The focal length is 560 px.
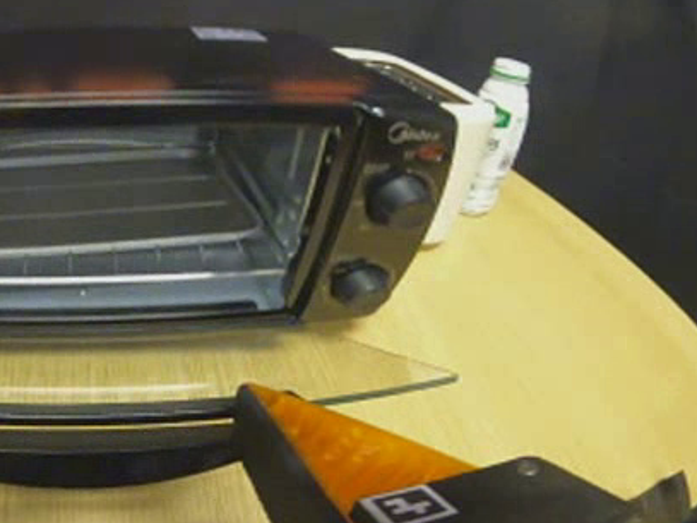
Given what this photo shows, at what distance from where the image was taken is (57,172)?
15.98 inches

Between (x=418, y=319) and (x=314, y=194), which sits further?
(x=418, y=319)

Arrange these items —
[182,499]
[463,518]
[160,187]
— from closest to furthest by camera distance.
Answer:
[463,518], [182,499], [160,187]

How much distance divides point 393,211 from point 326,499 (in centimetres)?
22.4

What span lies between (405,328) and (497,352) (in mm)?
84

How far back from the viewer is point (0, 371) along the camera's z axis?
29.6 centimetres

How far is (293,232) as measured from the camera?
341mm

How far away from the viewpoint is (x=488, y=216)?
2.235 feet

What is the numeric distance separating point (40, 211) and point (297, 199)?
17.9cm

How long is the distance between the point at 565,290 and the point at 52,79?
526 millimetres

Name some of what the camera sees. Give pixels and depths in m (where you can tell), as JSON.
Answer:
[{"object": "small white bottle", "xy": [499, 136]}, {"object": "black toaster oven", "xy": [96, 179], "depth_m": 0.410}]

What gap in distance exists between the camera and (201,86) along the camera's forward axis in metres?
0.26

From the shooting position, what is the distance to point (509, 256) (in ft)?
1.99

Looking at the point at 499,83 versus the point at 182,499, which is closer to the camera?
the point at 182,499

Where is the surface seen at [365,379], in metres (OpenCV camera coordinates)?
(0.017, 0.093, 0.389)

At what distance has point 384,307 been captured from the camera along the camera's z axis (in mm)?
468

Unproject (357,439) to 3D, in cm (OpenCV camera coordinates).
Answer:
(0.5, 4.7, 12.8)

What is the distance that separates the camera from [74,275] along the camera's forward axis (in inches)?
11.77
